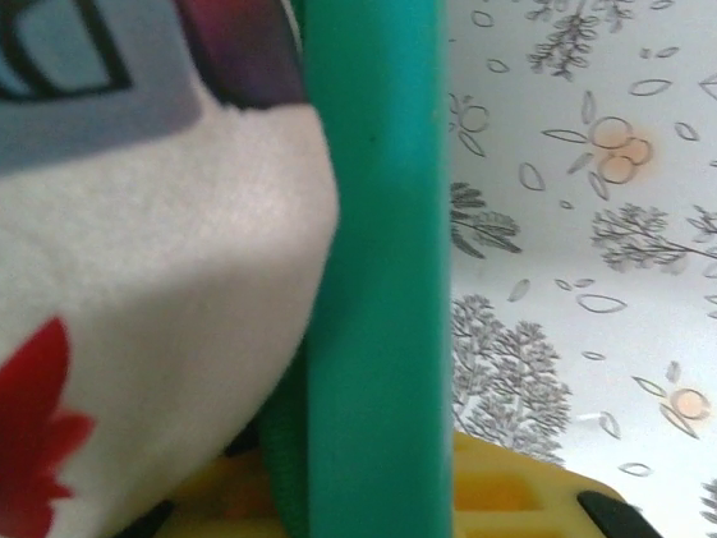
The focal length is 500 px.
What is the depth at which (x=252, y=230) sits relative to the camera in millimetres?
51

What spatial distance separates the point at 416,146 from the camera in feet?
0.186

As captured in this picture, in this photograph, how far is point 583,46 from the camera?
0.133 metres

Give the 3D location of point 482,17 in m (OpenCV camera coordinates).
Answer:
(0.036, -0.074, 0.143)

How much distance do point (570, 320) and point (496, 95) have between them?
6.7cm

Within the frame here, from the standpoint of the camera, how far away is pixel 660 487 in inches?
4.94

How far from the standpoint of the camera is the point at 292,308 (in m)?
0.056

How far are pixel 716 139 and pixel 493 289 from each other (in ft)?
0.218

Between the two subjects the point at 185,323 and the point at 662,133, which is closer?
the point at 185,323

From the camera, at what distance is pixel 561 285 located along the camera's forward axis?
135 millimetres

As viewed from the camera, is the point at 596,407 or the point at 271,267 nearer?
the point at 271,267

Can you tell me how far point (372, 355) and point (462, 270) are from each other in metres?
0.094

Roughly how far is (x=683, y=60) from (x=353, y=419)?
12.8 centimetres

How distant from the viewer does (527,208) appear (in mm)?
139

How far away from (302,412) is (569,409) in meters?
0.099

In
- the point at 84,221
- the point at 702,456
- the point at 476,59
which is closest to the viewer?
the point at 84,221

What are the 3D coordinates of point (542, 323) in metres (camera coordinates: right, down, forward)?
(0.051, 0.015, 0.137)

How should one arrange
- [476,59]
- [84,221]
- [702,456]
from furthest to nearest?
[476,59]
[702,456]
[84,221]

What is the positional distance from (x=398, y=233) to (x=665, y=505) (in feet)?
0.388

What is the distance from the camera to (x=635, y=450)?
0.128m

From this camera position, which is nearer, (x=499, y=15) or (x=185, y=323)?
(x=185, y=323)

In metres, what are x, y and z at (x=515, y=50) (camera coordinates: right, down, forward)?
(0.045, -0.063, 0.140)

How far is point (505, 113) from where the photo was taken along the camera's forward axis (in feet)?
0.462
